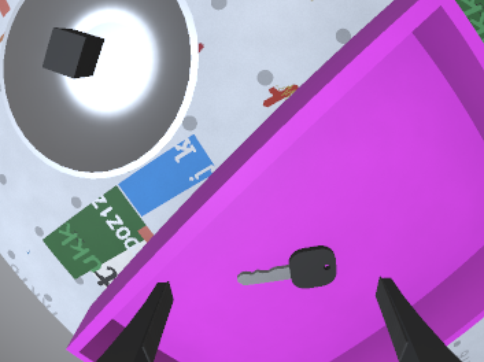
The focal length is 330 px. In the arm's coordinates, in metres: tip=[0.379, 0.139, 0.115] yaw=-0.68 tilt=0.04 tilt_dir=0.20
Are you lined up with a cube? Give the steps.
Cube: at (73, 52)
Going straight down, the gripper lands at: (270, 228)
Gap right in the picture ≈ -0.085 m
Gap up in the picture ≈ 0.099 m
Picture right, in the arm's axes = (cos(yaw), sin(yaw)) = (cos(-0.68), sin(-0.68)) = (0.778, -0.629)
Picture up, in the arm's axes = (-sin(yaw), cos(yaw)) = (0.629, 0.778)
Move = gap right * picture right + gap up * picture up = -0.085 * (0.778, -0.629) + 0.099 * (0.629, 0.778) = (-0.004, 0.130) m
Goal = tip + move = (0.379, 0.139) + (-0.004, 0.130) = (0.375, 0.269) m
Distance to move = sqrt((-0.004)^2 + 0.130^2) = 0.130 m
Lined up (within 0.02 m)? 0.130 >= 0.02, so no
